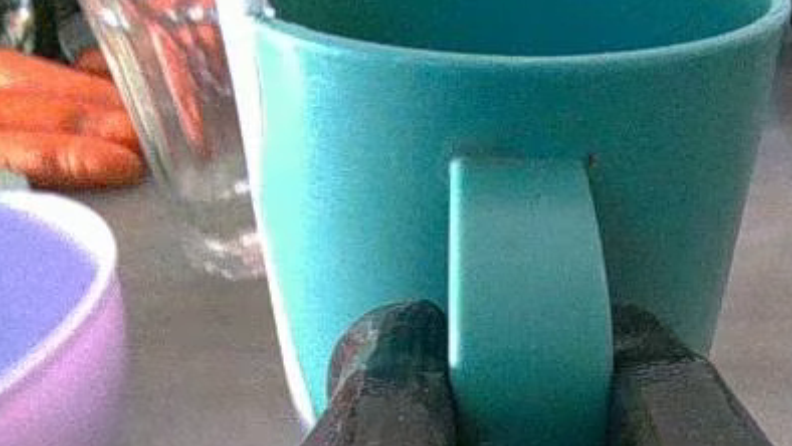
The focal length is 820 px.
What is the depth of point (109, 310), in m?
0.163
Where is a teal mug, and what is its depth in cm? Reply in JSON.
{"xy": [503, 123], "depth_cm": 8.7}
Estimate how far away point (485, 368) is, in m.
0.071
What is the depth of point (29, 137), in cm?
39.0
